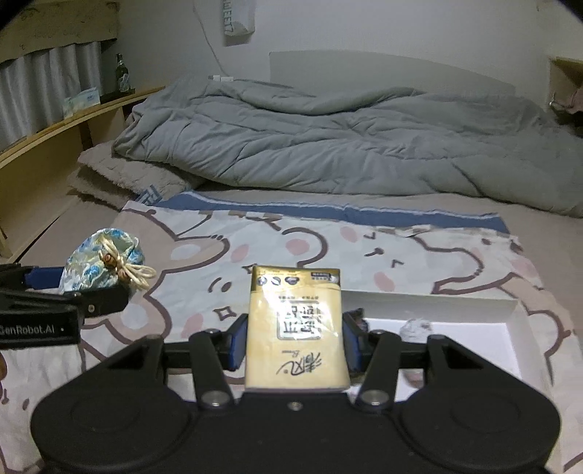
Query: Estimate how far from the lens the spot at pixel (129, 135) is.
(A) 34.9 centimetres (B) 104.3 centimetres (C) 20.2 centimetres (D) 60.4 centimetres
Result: (D)
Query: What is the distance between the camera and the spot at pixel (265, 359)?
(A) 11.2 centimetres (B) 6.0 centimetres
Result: (A)
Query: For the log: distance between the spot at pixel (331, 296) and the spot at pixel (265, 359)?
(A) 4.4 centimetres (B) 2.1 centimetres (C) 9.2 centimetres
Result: (A)
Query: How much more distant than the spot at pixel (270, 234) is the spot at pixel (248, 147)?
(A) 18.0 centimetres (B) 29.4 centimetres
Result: (A)
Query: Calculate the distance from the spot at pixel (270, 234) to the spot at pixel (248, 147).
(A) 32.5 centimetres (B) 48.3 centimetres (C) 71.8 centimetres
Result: (A)
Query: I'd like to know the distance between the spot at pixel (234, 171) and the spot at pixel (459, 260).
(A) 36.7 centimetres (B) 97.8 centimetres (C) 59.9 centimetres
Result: (C)
